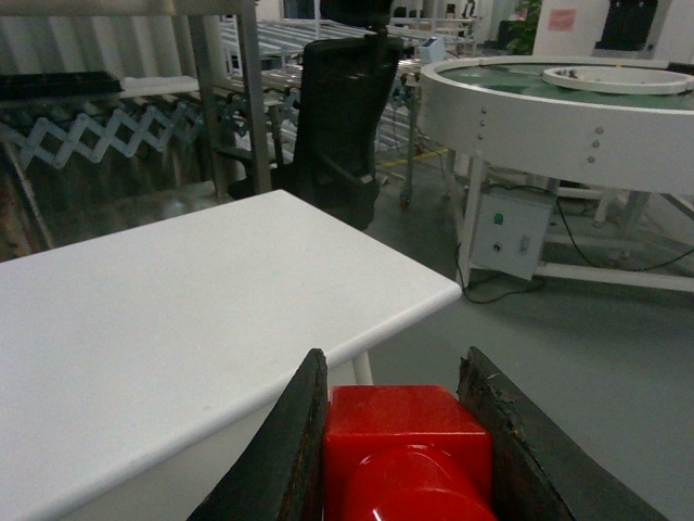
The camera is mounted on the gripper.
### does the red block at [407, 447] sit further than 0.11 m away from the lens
No.

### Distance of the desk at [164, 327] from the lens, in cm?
54.2 cm.

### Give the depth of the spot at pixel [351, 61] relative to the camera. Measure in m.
1.304 m.

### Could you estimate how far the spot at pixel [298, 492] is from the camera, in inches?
2.6 in.

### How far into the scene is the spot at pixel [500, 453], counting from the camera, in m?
0.076 m.

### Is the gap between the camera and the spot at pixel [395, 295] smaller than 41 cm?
No.

